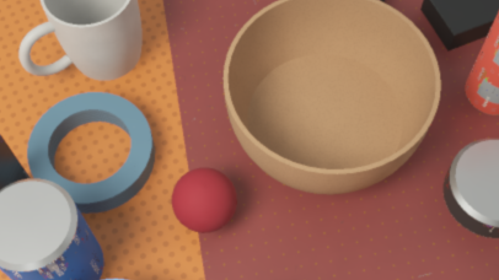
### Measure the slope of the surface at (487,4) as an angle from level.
around 0°

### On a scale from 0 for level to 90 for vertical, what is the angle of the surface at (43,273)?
around 89°

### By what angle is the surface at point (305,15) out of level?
around 85°

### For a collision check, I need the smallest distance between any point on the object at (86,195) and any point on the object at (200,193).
around 3.6 centimetres

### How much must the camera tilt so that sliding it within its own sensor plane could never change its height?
around 28°

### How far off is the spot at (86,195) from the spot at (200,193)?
around 11.0 centimetres

